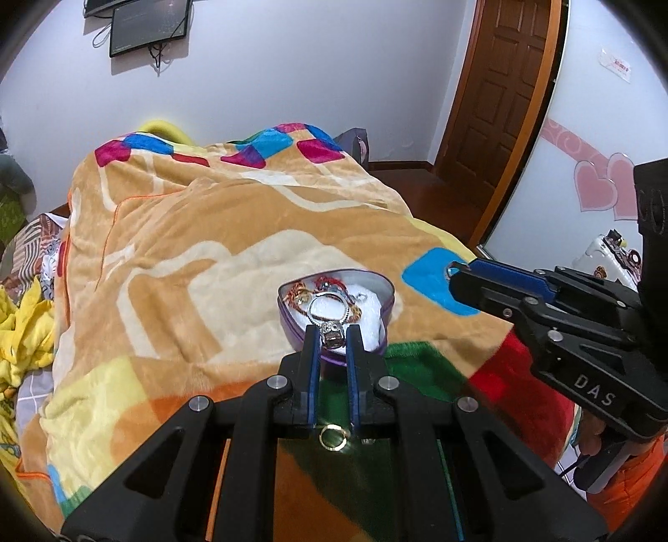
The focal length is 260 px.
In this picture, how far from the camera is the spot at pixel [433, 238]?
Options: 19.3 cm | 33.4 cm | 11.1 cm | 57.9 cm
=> 33.4 cm
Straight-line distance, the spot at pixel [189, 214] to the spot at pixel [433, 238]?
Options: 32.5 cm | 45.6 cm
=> 32.5 cm
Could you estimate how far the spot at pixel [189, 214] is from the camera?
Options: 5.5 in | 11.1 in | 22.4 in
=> 11.1 in
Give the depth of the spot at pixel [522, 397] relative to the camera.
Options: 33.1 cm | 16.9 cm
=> 16.9 cm
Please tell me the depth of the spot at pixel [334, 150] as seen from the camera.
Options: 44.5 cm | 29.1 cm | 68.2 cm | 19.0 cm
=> 68.2 cm
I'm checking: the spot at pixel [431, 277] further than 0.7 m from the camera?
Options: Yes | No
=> No
